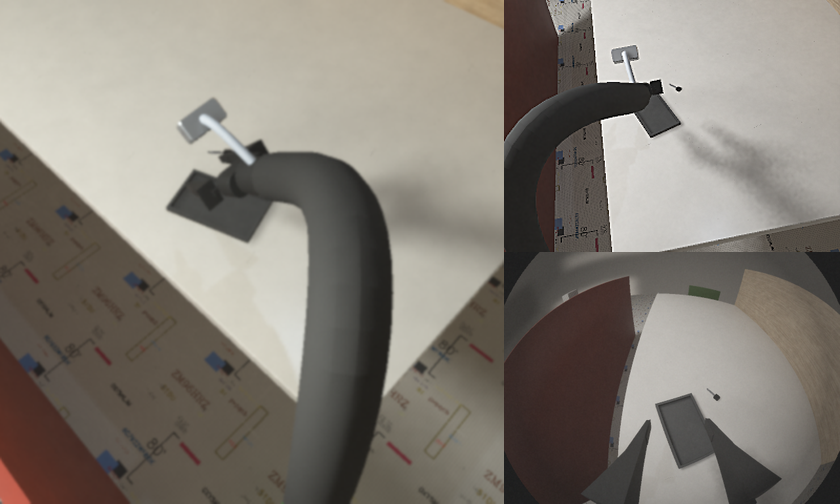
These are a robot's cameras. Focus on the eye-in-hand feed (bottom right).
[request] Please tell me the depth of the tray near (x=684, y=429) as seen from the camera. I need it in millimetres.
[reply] ~271 mm
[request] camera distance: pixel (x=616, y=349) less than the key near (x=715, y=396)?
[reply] no
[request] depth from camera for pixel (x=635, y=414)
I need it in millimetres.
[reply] ~290 mm
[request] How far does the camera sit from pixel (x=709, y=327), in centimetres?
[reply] ~60.9 cm
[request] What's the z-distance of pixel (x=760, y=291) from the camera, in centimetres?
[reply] ~66.3 cm
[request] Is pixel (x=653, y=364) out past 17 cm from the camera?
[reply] yes
